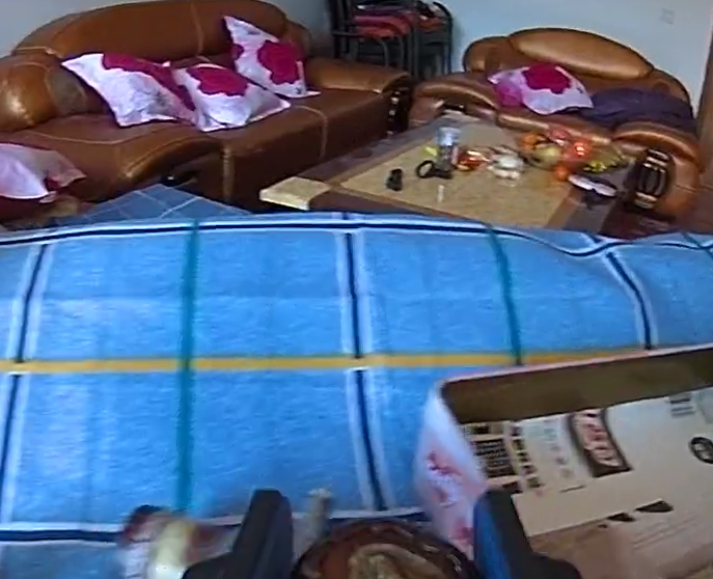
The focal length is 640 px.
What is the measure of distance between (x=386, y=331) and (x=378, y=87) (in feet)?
10.394

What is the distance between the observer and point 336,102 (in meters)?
2.950

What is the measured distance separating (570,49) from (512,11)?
2.001 feet

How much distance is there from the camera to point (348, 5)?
3740 mm

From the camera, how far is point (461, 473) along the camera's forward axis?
0.205m

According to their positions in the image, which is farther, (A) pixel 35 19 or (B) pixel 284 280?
(A) pixel 35 19

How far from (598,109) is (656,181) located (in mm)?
528

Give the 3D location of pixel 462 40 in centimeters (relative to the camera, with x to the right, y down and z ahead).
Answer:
(71.0, -172.4, 410.5)

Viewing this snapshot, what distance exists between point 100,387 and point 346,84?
3223 mm

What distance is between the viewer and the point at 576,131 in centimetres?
286.1

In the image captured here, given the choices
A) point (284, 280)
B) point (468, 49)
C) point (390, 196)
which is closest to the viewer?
point (284, 280)

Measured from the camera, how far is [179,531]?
0.609ft

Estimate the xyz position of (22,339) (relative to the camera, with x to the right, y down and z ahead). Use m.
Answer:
(-0.155, 0.020, 0.265)

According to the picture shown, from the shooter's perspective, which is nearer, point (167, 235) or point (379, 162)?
point (167, 235)

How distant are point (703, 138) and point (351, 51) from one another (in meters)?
2.393

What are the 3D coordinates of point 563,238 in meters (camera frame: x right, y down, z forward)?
(0.125, -0.033, 0.373)

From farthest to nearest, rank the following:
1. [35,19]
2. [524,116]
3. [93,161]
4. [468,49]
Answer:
[468,49], [524,116], [35,19], [93,161]

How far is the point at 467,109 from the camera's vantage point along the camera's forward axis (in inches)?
127.73

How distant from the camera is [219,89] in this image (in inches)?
92.99

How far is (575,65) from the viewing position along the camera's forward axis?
11.419 ft

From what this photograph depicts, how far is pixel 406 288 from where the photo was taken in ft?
1.025

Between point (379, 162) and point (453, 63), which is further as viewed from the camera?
point (453, 63)

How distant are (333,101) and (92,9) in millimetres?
1212
